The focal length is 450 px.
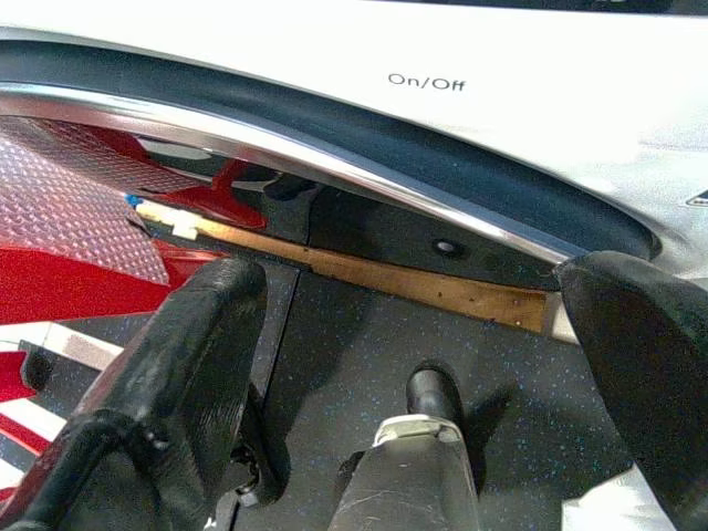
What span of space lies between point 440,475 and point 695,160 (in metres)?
0.178

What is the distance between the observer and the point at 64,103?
17.2 cm

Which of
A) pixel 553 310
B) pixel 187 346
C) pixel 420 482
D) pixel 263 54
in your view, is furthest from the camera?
pixel 553 310

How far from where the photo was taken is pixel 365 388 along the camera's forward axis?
0.630m

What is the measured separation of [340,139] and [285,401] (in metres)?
0.572

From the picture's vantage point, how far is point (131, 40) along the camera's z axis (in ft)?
0.464

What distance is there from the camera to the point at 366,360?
634mm

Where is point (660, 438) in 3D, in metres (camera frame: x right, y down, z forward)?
(0.049, 0.029, 0.071)

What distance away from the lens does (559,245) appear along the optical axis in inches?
5.52

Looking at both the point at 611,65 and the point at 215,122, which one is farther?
the point at 215,122

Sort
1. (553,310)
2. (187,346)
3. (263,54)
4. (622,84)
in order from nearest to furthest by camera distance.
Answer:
(187,346)
(622,84)
(263,54)
(553,310)

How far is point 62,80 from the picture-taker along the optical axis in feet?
0.547

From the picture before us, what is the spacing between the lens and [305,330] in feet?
2.160

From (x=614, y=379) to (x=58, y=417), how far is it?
0.891 m

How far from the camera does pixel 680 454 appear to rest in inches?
2.64

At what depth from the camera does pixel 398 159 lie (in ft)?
0.476

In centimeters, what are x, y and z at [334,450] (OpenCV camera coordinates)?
(-2.8, 27.1, 63.0)

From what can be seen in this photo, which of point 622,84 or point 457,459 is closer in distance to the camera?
point 622,84

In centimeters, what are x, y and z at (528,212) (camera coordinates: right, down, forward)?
(5.7, -1.5, 14.6)

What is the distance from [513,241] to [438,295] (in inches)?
20.71

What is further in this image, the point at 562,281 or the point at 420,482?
the point at 420,482

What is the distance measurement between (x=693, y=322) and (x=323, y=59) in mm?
95
